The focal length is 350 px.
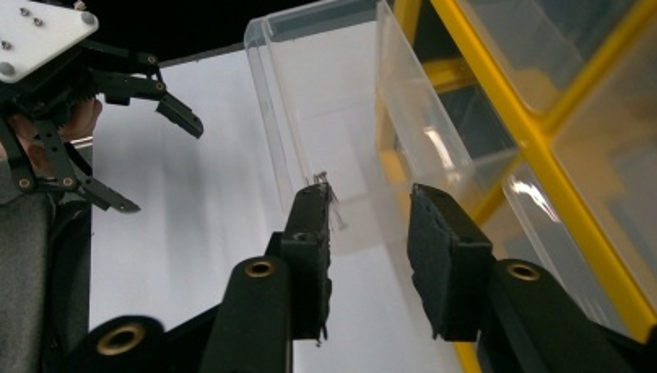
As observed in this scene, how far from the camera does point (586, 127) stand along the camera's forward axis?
10.9cm

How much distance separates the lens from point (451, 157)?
166 mm

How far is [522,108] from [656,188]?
2.04 inches

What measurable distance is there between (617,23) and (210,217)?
0.348 metres

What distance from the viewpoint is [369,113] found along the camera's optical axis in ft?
1.352

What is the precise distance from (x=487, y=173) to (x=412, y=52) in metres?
0.073

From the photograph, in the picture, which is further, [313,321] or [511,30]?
[511,30]

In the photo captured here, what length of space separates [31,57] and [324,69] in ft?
0.565

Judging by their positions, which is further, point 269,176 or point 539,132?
point 269,176

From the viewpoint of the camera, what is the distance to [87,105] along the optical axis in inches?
11.34

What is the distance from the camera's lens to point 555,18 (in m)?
0.112

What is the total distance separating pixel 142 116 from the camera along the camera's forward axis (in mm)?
431

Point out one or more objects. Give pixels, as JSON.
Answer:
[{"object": "clear drawer", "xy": [332, 129]}]

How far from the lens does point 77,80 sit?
0.838 ft

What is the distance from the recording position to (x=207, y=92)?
1.447 feet

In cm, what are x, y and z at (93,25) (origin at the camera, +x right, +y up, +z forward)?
(-14.1, 9.7, 21.3)

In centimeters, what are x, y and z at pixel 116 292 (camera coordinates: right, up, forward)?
(-19.9, -9.9, 33.3)

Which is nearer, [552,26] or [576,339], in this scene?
[576,339]
